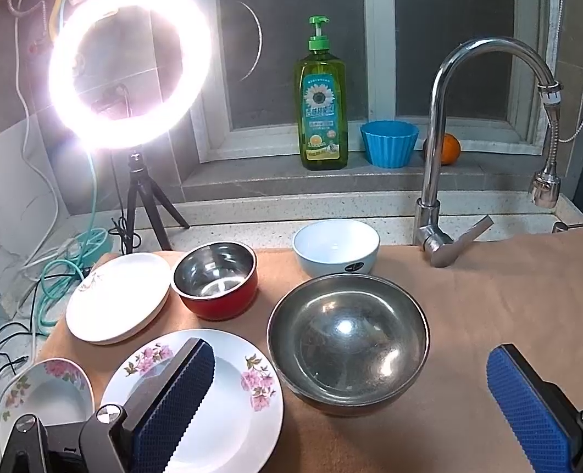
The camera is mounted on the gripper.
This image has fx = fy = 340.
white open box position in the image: Can't see any white open box.
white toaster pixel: White toaster not visible.
